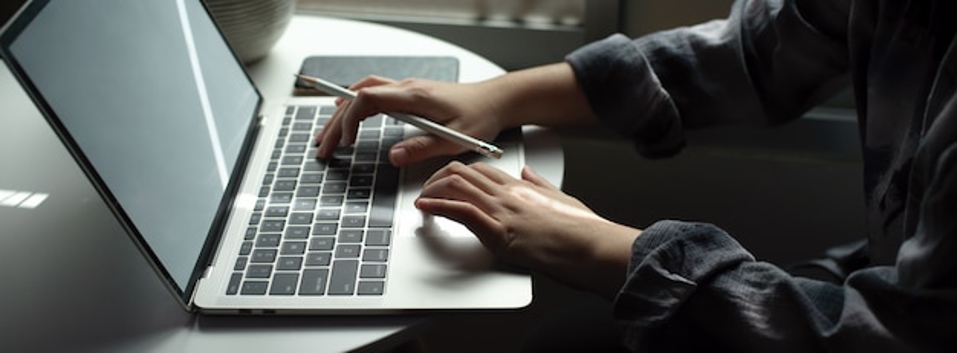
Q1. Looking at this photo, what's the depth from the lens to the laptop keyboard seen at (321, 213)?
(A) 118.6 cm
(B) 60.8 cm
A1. (A)

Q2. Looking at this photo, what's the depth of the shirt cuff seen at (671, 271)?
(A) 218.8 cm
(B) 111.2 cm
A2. (B)

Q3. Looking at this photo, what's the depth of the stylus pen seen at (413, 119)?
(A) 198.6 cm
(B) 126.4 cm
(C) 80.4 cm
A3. (B)

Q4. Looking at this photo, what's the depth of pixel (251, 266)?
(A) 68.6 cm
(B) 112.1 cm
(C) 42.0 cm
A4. (B)

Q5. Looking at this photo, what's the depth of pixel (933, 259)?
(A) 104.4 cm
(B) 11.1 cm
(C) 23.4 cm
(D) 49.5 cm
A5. (A)

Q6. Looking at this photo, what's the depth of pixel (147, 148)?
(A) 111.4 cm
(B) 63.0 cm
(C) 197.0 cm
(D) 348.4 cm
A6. (A)

